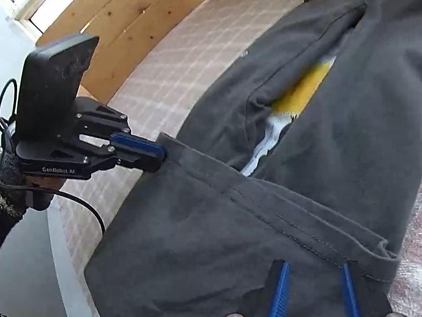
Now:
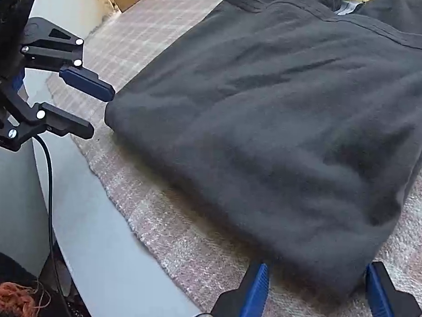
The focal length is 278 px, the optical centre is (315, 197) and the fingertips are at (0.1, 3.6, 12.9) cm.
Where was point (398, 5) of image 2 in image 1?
[318, 141]
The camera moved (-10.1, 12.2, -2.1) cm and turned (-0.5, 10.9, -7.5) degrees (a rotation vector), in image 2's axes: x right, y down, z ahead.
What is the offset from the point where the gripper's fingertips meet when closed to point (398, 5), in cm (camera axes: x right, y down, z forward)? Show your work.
Match in image 1: (318, 141)
Lens distortion: too large to triangulate
Depth by eye ≈ 20.1 cm
Right of the camera ≈ 7.5 cm
Down from the camera ≈ -17.4 cm
Offset = (right, down, depth) - fingertips = (7.5, -17.4, 20.1) - (0.1, 3.6, 12.9) = (7.4, -21.0, 7.2) cm
Between the fingers? no
